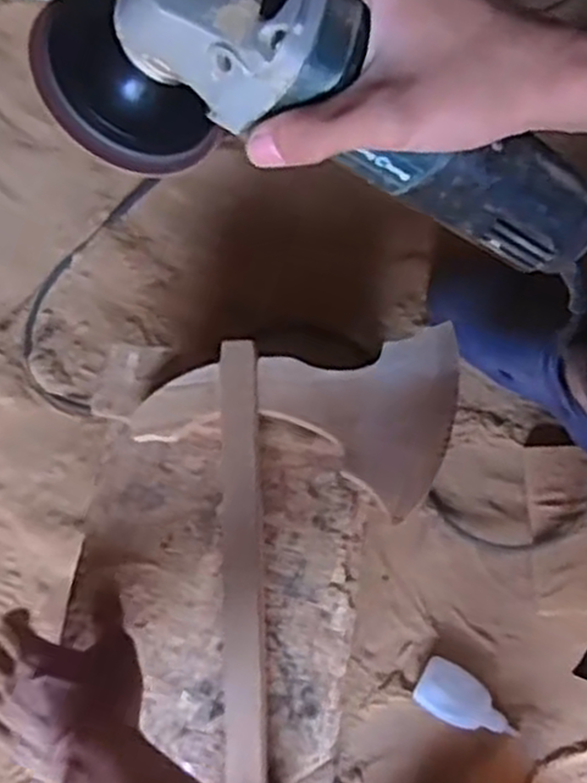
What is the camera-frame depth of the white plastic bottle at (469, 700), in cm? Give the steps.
Opposite edges: (421, 673), (512, 734)
True span across the line of sight ~ 9.5 cm
Span in the image = sqrt((512 - 421)**2 + (734 - 673)**2) = 110 px
Focal length ~ 870 px
Depth = focal length * true span / span in the image = 870 * 9.5 / 110 = 75.1 cm
